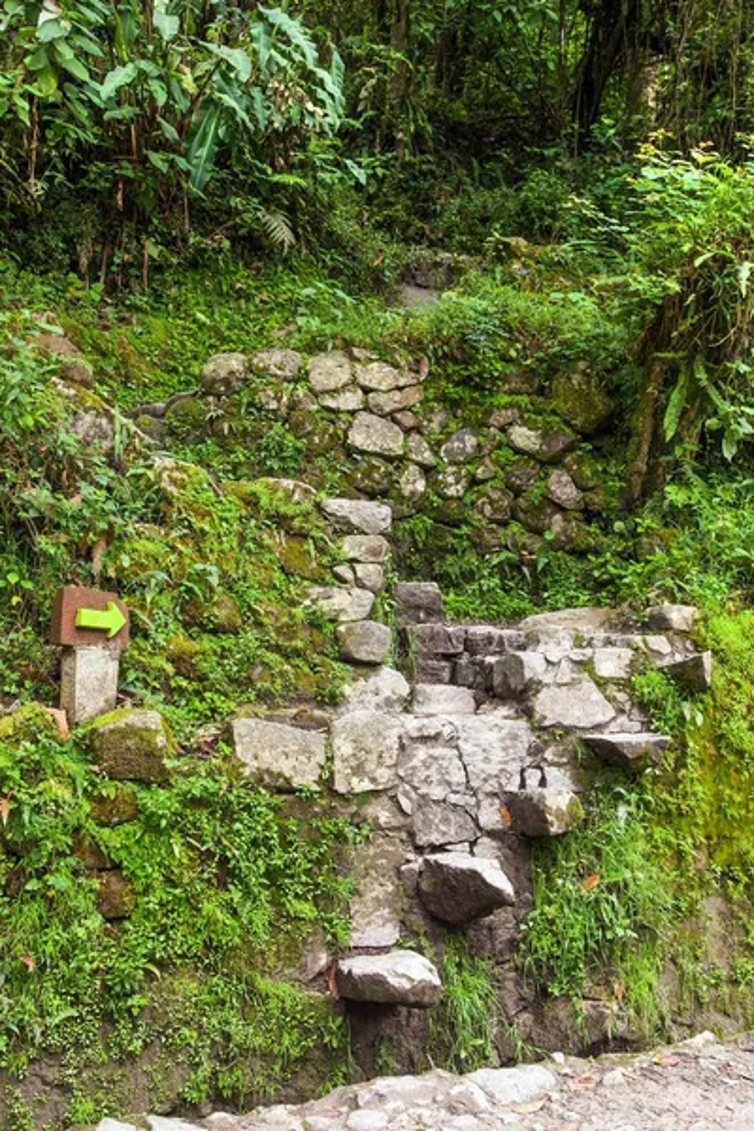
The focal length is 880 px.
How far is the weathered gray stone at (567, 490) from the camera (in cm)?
557.4
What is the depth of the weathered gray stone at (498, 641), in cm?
447.3
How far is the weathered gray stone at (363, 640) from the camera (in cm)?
406.6
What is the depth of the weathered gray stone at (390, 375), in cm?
567.2
